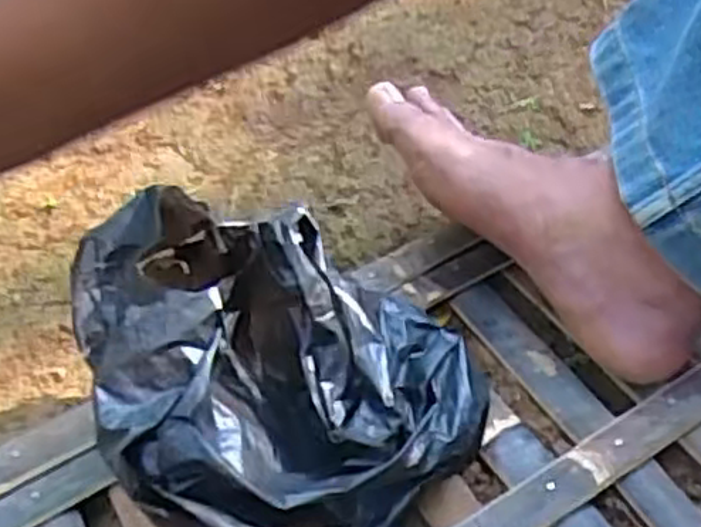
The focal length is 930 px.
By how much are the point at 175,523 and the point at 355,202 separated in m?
0.29

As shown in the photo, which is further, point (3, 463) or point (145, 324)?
point (3, 463)

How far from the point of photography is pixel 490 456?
0.51 metres

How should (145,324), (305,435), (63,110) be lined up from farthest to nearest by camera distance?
(305,435)
(145,324)
(63,110)

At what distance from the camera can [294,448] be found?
49.0 cm

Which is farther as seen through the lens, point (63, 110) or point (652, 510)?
point (652, 510)

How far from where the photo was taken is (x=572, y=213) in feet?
1.64

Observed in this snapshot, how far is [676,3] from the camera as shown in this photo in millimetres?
489

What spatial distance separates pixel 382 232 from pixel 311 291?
19.9 centimetres

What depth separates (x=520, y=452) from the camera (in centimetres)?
49.9

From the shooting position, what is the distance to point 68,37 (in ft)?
0.82

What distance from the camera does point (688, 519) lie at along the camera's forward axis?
46.9cm

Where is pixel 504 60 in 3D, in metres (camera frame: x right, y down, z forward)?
(0.128, -0.168, 0.763)

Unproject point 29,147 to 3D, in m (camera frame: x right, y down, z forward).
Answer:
(-0.089, -0.033, 0.274)

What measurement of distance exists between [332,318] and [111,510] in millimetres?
170

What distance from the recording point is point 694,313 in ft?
1.63

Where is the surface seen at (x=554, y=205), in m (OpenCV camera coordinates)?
(0.113, -0.032, 0.507)

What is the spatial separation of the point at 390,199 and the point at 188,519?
0.990 ft

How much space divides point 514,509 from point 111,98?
0.30 meters

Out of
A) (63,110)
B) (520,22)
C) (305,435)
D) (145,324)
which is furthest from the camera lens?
(520,22)

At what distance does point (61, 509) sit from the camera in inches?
20.17

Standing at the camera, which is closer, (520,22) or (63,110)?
(63,110)

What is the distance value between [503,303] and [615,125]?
13.3 cm
